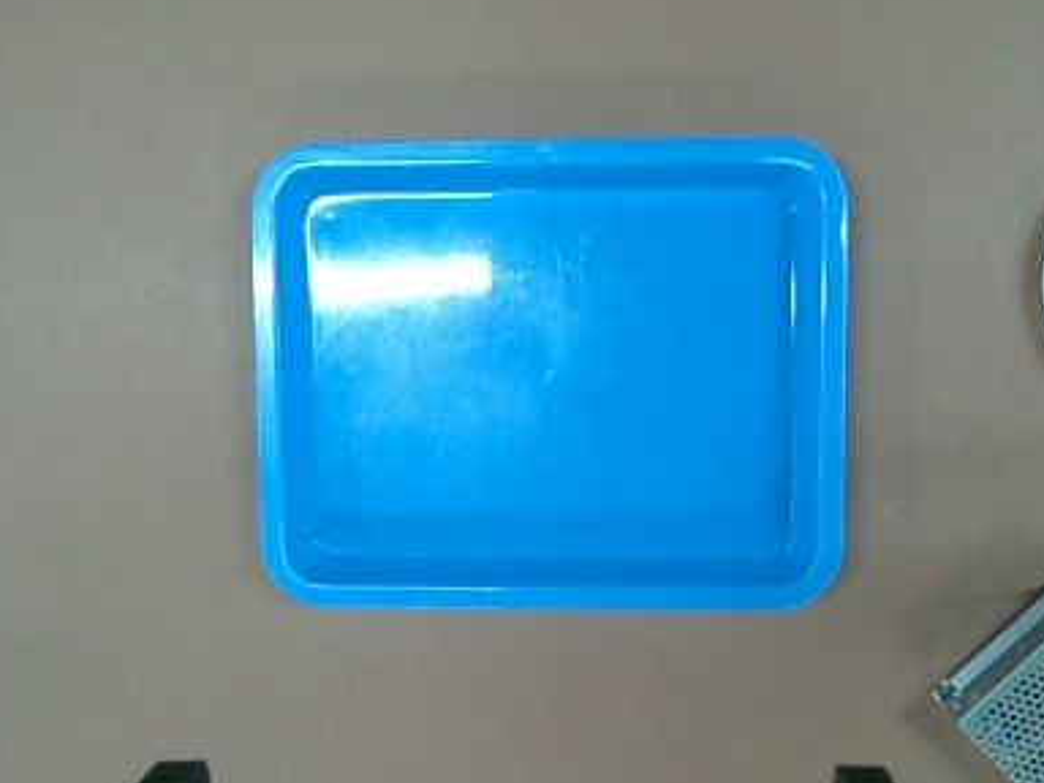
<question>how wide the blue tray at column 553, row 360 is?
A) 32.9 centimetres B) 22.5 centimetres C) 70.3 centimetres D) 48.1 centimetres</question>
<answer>A</answer>
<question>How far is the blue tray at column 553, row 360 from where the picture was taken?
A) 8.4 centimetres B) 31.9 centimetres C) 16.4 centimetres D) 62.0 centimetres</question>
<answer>D</answer>
